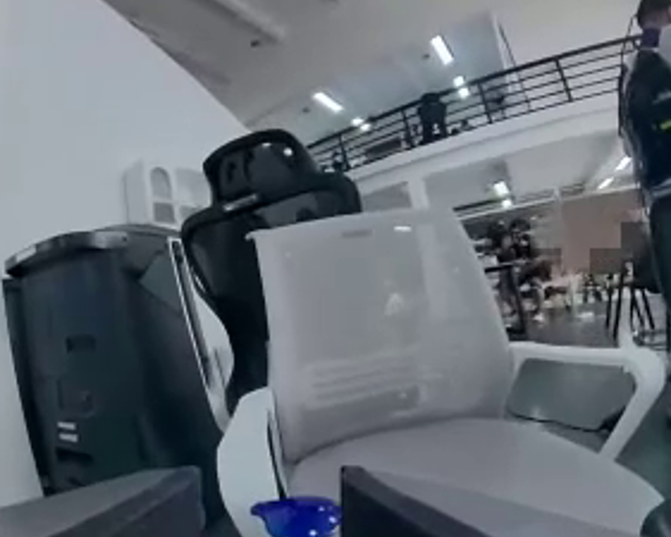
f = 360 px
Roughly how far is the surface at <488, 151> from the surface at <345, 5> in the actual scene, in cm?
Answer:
around 330.4 cm
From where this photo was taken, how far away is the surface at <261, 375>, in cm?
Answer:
around 91.6 cm
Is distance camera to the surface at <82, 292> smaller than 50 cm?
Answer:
no
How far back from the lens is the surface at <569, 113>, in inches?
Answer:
around 169.2 in
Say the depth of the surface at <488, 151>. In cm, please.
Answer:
around 494.2 cm
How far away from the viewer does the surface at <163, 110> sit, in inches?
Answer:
around 108.4 in
